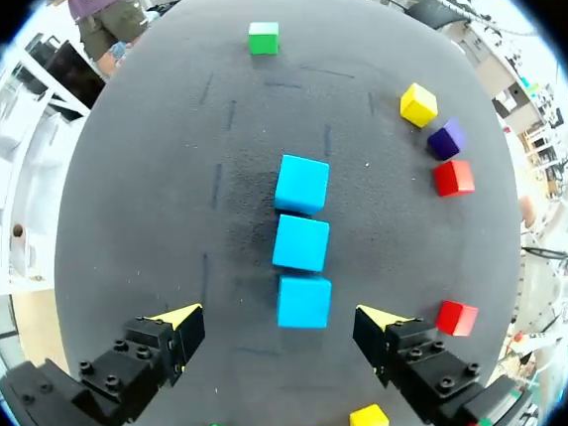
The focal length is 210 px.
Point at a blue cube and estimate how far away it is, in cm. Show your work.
Position in the image: (302, 180)
Edge pixels: (277, 180), (325, 189)
Apparent size = sqrt((325 - 277)**2 + (189 - 180)**2) = 49 px
Real size ~ 3.0 cm
Distance = focal length * real size / apparent size = 210 * 3.0 / 49 = 12.9 cm
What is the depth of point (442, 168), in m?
0.147
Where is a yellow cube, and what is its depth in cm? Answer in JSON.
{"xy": [419, 107], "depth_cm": 14.0}
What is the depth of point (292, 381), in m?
0.141
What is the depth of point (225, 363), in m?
0.141
